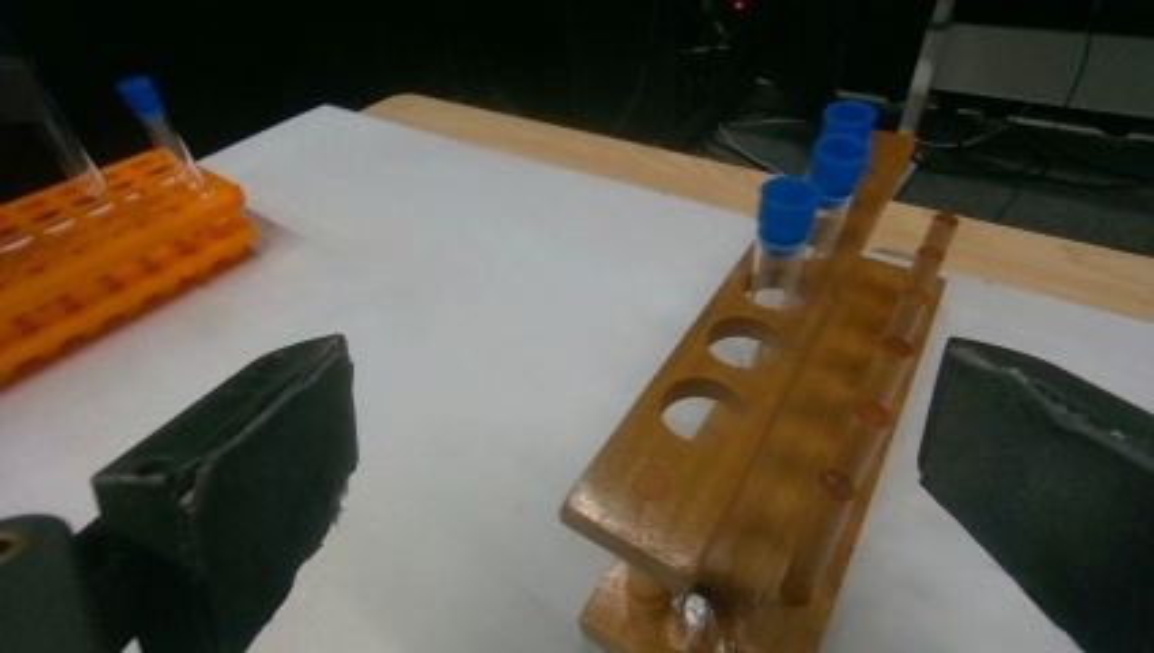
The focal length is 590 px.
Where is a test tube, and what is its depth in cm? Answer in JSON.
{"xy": [787, 208], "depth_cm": 16.0}
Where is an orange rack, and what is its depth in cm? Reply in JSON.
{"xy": [102, 254], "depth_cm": 32.8}
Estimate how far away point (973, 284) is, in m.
0.316
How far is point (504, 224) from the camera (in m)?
0.402
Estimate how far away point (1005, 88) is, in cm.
135.8
